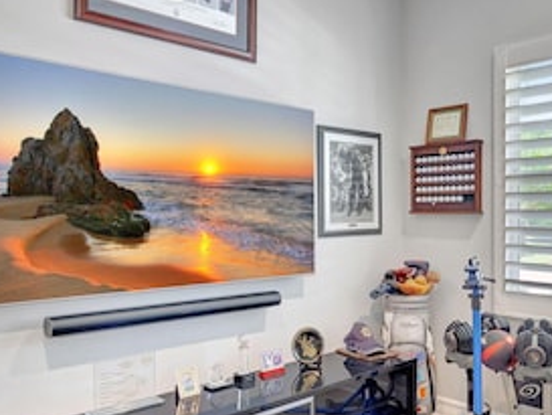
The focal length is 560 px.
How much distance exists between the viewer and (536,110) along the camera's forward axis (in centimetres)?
300

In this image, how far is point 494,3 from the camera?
3.26m

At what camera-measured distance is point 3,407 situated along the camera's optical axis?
2239 mm

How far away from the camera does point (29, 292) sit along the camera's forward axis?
89.2 inches

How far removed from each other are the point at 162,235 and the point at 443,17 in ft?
7.49

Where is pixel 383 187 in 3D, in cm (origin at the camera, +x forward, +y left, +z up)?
(364, -72, 13)

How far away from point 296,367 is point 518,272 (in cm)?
137

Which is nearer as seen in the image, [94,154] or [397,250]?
[94,154]

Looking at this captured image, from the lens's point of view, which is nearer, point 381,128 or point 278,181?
point 278,181

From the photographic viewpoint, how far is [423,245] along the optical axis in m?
3.62

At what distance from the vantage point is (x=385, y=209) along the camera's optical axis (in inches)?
144

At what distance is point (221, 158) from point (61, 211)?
2.53 ft

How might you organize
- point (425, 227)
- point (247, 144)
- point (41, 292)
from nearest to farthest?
point (41, 292), point (247, 144), point (425, 227)

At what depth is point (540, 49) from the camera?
9.81ft

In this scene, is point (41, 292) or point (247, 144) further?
point (247, 144)

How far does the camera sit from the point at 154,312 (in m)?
2.55

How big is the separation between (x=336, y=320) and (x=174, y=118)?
1524 mm

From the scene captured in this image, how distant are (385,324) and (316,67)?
159cm

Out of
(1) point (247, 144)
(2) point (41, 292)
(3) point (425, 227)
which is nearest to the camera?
(2) point (41, 292)

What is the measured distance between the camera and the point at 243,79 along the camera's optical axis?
2968mm

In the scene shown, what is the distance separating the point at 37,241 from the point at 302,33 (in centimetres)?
180

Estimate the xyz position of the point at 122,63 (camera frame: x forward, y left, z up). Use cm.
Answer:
(256, 64, 61)

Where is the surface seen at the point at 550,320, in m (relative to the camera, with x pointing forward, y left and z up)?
(2.92, -1.52, -0.62)
